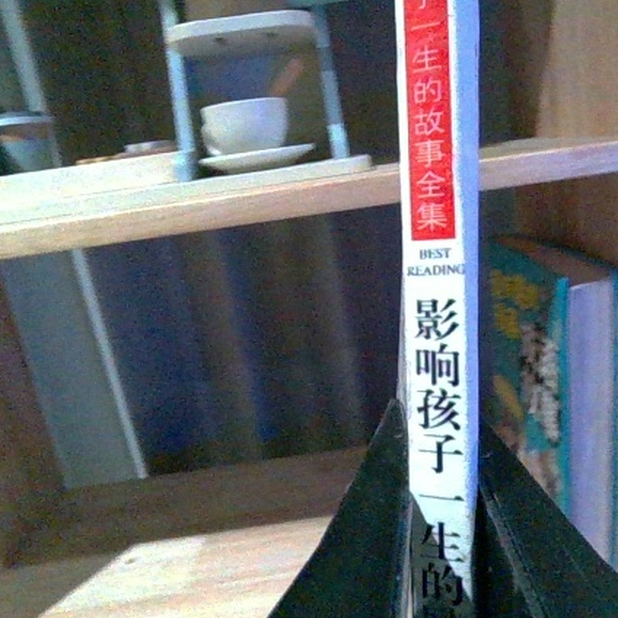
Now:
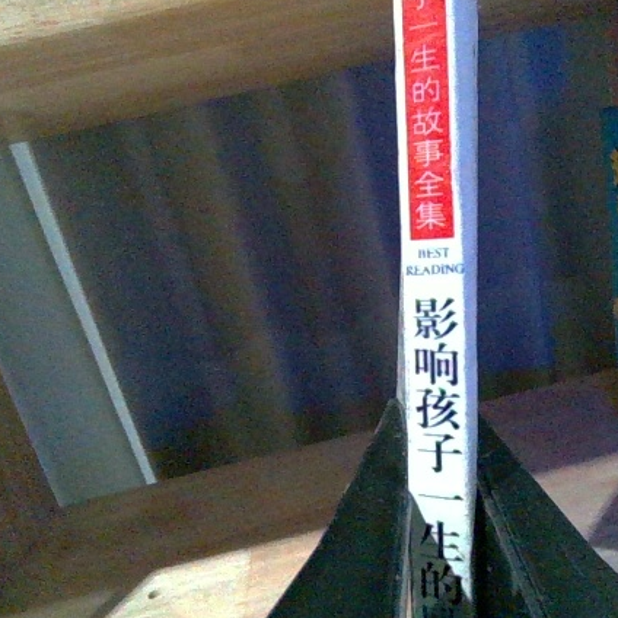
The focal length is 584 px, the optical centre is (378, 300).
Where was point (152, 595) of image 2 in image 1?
[130, 561]
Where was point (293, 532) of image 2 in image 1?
[242, 525]
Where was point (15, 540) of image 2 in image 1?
[34, 510]
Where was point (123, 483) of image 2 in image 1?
[120, 474]
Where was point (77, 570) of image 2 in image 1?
[78, 538]
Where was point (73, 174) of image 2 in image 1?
hidden
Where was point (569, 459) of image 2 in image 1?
hidden
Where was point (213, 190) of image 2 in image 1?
[211, 251]
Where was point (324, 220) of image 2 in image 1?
[296, 281]
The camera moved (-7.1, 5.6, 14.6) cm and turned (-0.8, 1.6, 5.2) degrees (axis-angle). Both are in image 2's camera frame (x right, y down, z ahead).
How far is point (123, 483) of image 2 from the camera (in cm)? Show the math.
Same point in image 1: (120, 474)
Lens distortion: small
With the camera's turn undone = (120, 474) rotated by (0.8, -1.6, -5.2) degrees = (118, 491)
Shift in y = 491 - 483 = 8 px, too small to triangulate
Estimated depth ≈ 63.6 cm
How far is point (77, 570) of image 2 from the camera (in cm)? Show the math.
Same point in image 1: (78, 538)
Lens distortion: small
With the camera's turn undone = (78, 538) rotated by (0.8, -1.6, -5.2) degrees = (82, 559)
Shift in y = 559 - 570 = -11 px
Pixels from centre = 559 - 300 = 259 px
Depth = (focal length · move down - pixels from centre · move ahead) / shift = (584 · 5.6 - 259 · 14.6) / (-11) = (3270.4 - 3781.4) / (-11) = -511 / (-11) = 46.5 cm
